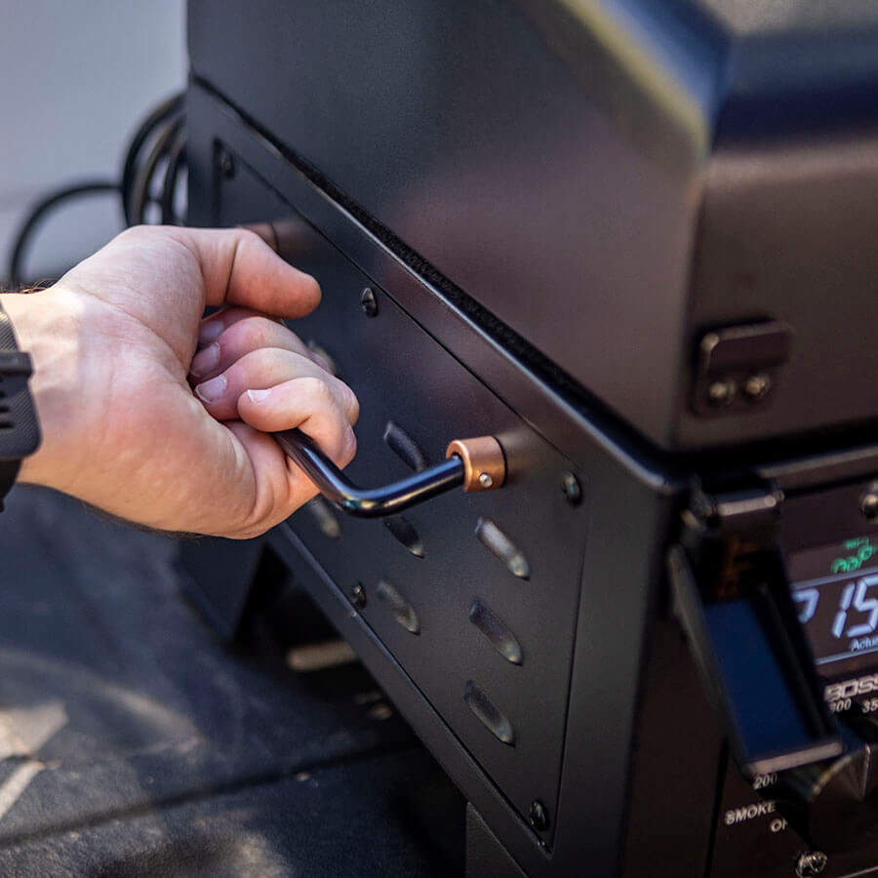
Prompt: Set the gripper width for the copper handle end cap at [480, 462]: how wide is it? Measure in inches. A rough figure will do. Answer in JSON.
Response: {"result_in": 1}

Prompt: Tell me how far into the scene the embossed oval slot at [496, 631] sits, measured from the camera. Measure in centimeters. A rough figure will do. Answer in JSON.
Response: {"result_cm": 77}

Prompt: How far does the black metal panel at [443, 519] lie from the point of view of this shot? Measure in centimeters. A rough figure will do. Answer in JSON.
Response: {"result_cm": 81}

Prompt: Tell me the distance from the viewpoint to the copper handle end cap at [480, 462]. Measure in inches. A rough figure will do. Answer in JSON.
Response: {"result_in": 29}

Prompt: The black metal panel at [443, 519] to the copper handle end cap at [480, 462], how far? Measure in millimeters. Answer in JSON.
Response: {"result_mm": 82}

